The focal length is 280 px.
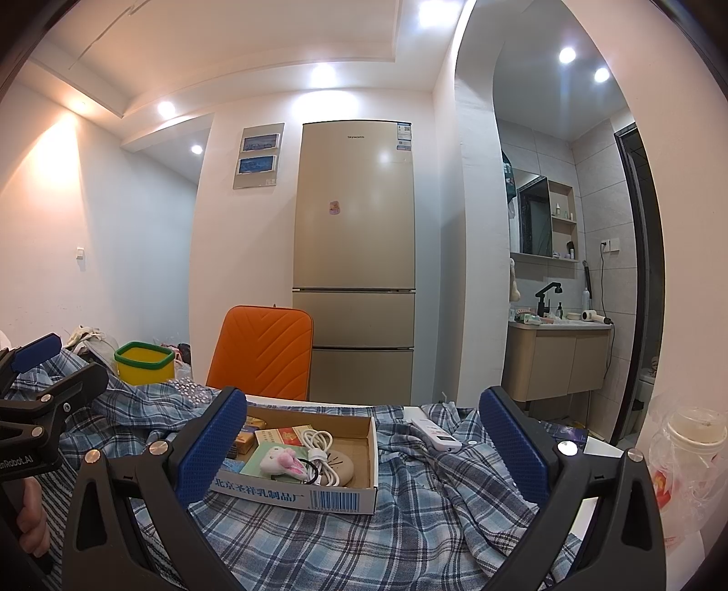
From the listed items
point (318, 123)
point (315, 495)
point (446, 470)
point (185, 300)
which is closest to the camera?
point (315, 495)

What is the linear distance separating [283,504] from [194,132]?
9.273 ft

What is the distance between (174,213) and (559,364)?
397.7 cm

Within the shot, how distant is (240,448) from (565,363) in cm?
158.1

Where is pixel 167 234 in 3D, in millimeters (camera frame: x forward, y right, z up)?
(2657, -2342, 864)

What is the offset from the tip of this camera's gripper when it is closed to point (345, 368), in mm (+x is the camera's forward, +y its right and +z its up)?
(1057, -80, -232)

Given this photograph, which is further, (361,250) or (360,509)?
(361,250)

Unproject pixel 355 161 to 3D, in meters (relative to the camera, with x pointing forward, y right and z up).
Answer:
(1.137, -0.037, 0.654)

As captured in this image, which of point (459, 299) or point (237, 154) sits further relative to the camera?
point (237, 154)

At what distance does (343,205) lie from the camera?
1.149 m

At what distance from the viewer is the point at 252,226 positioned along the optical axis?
1670 mm

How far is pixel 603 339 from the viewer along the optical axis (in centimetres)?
122.1

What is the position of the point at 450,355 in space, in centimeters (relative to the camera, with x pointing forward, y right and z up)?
(141.5, 45.8, -25.9)

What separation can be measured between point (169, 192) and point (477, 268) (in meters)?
3.395

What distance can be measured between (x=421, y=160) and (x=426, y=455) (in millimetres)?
1776

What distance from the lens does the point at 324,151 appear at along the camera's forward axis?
3.721 ft

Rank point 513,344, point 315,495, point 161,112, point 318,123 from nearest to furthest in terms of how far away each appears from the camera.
point 315,495
point 318,123
point 513,344
point 161,112

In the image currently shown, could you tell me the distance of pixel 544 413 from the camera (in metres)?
1.658

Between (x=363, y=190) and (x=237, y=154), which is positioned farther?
(x=237, y=154)

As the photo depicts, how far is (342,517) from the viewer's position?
8.98 inches

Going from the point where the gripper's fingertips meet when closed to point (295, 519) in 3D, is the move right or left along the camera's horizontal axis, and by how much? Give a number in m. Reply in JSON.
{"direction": "left", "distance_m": 0.071}

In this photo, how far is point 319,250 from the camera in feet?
3.805

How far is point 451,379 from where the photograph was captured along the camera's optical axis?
1.385 meters

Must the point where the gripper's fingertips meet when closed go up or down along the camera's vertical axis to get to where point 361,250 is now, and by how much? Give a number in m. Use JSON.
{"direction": "up", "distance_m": 0.273}

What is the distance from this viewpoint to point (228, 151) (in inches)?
64.54

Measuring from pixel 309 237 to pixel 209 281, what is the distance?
3.235 ft

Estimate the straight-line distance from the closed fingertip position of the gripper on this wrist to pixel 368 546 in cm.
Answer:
19.0
